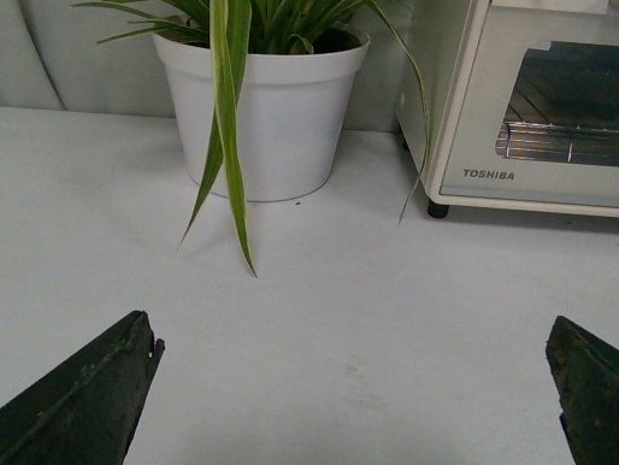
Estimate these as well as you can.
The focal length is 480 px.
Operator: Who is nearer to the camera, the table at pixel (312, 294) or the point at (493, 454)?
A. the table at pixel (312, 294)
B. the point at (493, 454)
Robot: B
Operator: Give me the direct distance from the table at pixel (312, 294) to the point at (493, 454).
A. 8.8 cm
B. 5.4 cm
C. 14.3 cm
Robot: C
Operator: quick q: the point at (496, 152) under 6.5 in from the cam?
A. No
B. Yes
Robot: A
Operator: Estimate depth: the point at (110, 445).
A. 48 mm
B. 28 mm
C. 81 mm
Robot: C
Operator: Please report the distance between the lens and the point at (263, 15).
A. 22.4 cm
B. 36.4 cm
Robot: B
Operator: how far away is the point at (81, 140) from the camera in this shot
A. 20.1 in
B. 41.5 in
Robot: A
